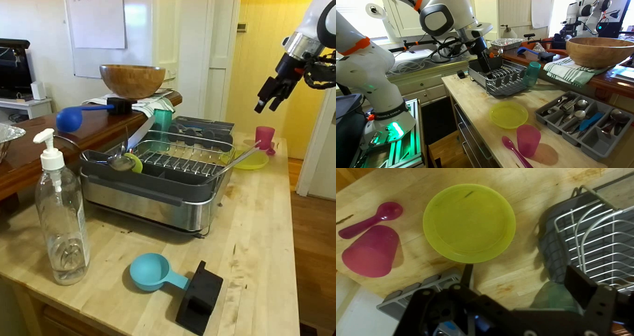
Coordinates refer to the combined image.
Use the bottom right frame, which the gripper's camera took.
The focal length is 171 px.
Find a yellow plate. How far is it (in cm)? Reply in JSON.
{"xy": [470, 222], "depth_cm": 35.7}
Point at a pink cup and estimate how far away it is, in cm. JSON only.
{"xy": [372, 252], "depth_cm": 28.6}
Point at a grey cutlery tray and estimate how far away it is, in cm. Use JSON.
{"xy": [394, 307], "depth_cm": 47.2}
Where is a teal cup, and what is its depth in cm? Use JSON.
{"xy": [559, 298], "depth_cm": 42.2}
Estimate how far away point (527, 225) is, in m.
0.37
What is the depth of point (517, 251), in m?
0.42
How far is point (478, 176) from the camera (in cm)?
29.7
